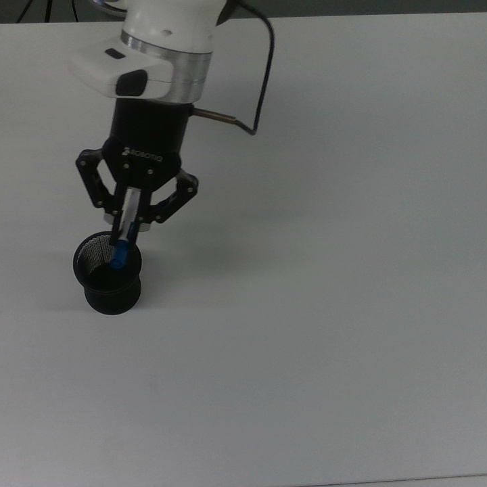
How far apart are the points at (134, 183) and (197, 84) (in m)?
0.126
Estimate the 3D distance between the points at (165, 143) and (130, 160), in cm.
4.9
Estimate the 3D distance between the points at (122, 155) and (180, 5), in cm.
16.2
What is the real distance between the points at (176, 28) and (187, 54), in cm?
2.4
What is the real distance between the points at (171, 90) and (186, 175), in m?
0.105
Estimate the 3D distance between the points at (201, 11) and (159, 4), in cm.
3.6
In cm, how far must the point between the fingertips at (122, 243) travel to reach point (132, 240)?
2.1
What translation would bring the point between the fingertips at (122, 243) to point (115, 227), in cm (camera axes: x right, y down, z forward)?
-0.5, -1.8, -2.2
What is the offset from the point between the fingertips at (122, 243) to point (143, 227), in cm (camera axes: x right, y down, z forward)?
2.5, -1.8, -2.0
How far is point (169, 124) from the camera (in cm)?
57.3
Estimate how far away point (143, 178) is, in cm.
61.5
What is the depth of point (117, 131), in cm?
58.6
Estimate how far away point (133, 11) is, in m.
0.535
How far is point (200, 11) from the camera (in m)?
0.520
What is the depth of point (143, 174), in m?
0.621
